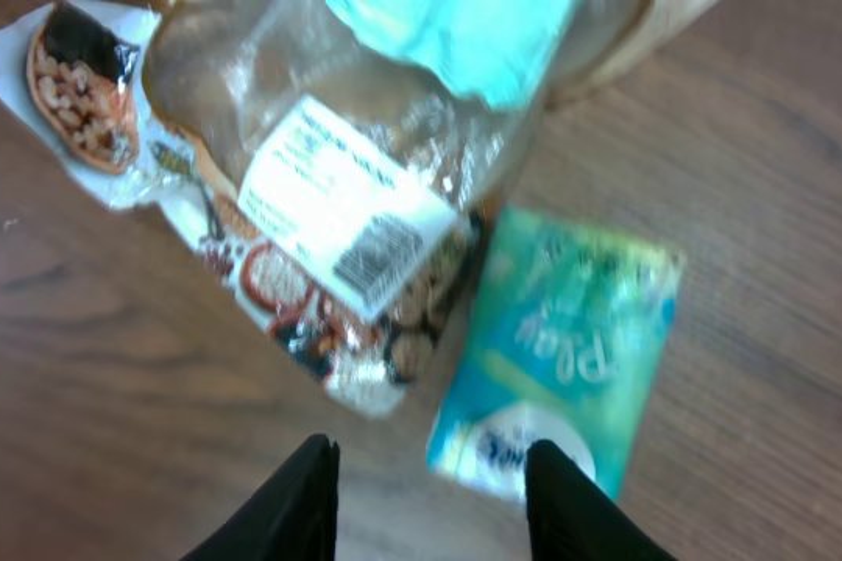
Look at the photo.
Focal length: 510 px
Check whether the width of the white label @ (x=337, y=203) is under 10cm.
Yes.
What is the real-world size of the barcode @ (x=382, y=251) at its longest? Answer in a sentence.
The longest visible dimension of the barcode @ (x=382, y=251) is 2.4cm.
Measure the green packet @ (x=573, y=312) to the white label @ (x=337, y=203), straight line. Answer in a sentence.
The direct distance between the green packet @ (x=573, y=312) and the white label @ (x=337, y=203) works out to 6.6cm.
I'd like to know the width of the barcode @ (x=382, y=251). Answer in a sentence.
The physical width of the barcode @ (x=382, y=251) comes out to 1.5cm.
Compute the depth of the green packet @ (x=573, y=312) in camera coordinates. Answer in a sentence.
Relative to the camera, the green packet @ (x=573, y=312) sits at a depth of 12.8cm.
